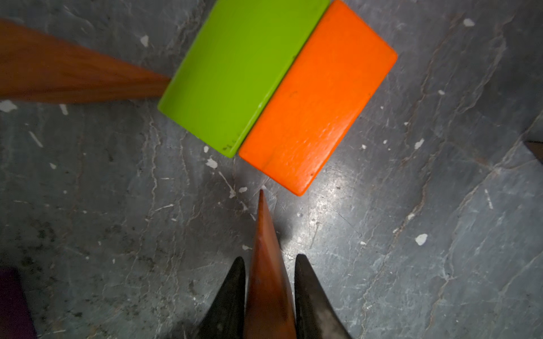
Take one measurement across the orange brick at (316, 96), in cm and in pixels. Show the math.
Real size ≈ 2.9 cm
Edge pixels: (285, 75), (354, 122)
Size in pixels = sqrt((354 - 285)^2 + (122 - 75)^2) = 83 px
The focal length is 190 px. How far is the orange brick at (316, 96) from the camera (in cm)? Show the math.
Depth = focal length * real size / size in pixels = 190 * 2.9 / 83 = 6.6 cm
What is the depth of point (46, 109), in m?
0.085
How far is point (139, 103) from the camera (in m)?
0.088
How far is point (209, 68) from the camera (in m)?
0.061
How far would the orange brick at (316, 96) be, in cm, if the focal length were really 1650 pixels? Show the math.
Depth = focal length * real size / size in pixels = 1650 * 2.9 / 83 = 57.7 cm
